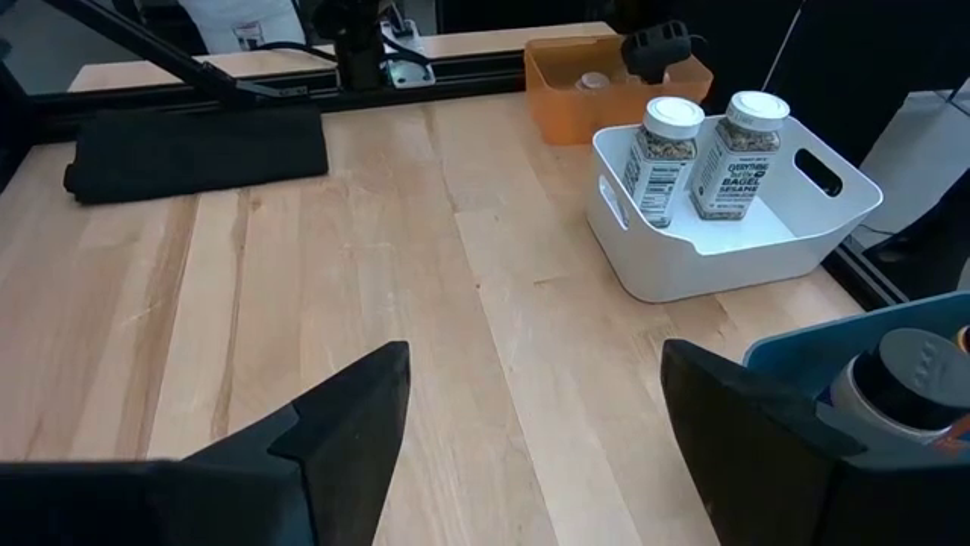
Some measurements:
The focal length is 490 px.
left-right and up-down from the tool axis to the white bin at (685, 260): right 0.13 m; down 0.06 m
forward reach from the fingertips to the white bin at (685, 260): 0.24 m
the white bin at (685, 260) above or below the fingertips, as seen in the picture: above
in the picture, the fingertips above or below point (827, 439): above
